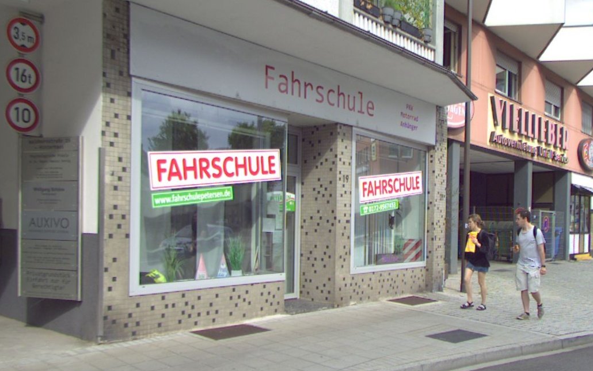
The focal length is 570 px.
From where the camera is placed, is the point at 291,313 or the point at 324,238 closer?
the point at 291,313

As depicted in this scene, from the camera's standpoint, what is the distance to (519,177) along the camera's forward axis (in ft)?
65.3

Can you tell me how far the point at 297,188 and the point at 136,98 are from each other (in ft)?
10.6

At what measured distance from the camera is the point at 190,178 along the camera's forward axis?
23.9 ft

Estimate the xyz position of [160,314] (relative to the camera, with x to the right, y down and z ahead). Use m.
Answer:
(-1.63, 1.49, 6.82)

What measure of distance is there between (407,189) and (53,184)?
6.69 metres

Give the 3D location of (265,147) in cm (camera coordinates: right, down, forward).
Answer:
(-45, -53, 833)

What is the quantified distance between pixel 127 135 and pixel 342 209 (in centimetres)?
403

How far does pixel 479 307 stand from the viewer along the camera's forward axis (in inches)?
384

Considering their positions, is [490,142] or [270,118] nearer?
[270,118]

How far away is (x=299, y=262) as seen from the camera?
9807 mm

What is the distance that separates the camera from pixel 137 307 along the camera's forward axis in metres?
6.58

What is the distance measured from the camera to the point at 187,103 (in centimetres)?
819

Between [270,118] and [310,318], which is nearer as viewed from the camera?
[310,318]

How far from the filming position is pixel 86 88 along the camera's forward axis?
21.8ft

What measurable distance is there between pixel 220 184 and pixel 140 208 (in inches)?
84.1

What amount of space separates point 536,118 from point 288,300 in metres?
13.8

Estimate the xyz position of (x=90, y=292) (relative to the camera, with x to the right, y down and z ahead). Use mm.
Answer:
(-2326, 1168, 6409)

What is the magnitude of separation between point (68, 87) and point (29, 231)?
1711 millimetres

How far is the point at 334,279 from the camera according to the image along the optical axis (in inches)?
368

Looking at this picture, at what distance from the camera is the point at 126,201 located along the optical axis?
6523 mm

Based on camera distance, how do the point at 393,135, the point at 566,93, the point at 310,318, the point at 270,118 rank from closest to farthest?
the point at 310,318 < the point at 270,118 < the point at 393,135 < the point at 566,93

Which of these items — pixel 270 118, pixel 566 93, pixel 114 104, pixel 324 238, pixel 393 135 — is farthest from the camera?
pixel 566 93
